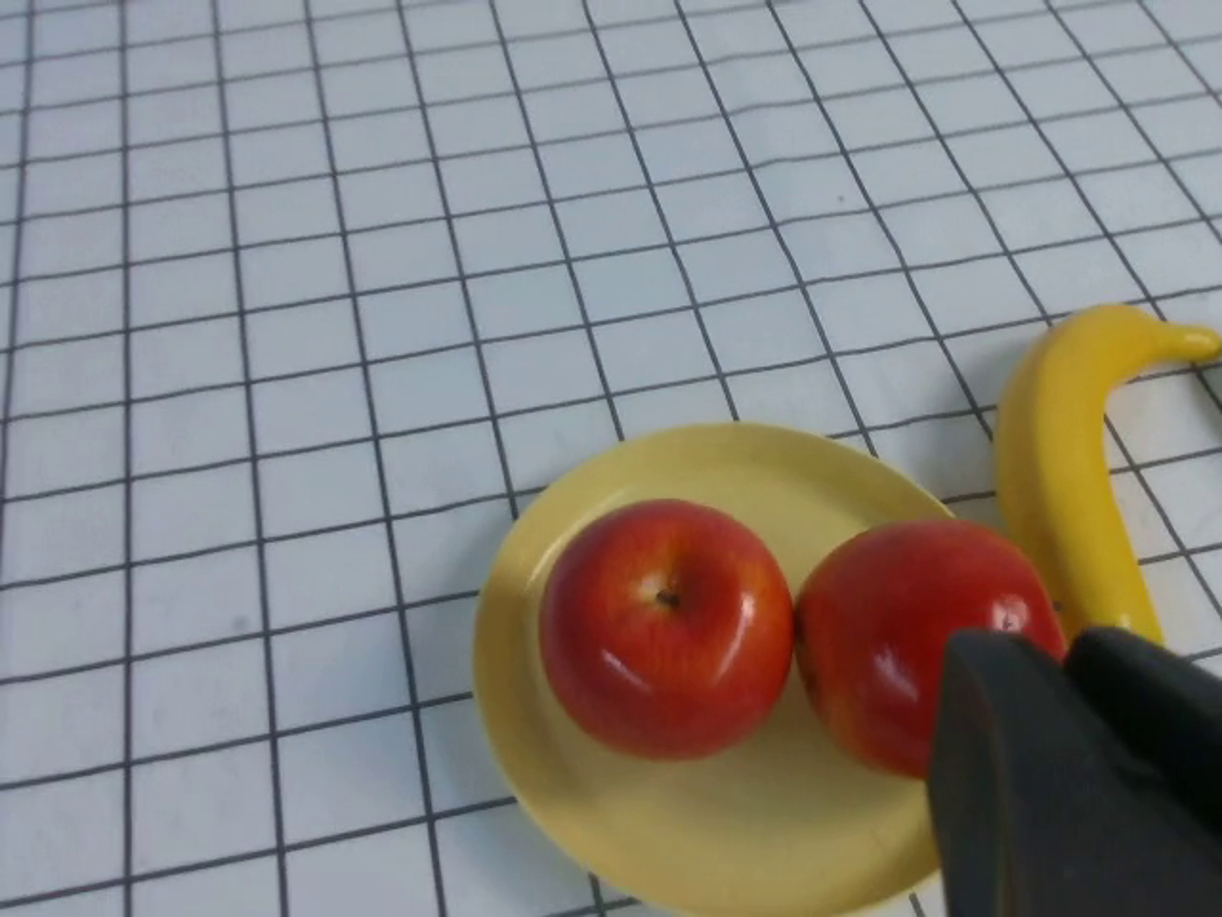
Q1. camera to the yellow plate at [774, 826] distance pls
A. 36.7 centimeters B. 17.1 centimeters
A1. A

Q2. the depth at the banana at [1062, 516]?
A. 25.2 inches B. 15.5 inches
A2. B

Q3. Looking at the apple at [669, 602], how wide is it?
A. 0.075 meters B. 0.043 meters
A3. A

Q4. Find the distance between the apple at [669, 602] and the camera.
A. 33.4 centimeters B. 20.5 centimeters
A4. A

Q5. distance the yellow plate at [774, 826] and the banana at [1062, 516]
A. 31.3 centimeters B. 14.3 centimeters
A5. B

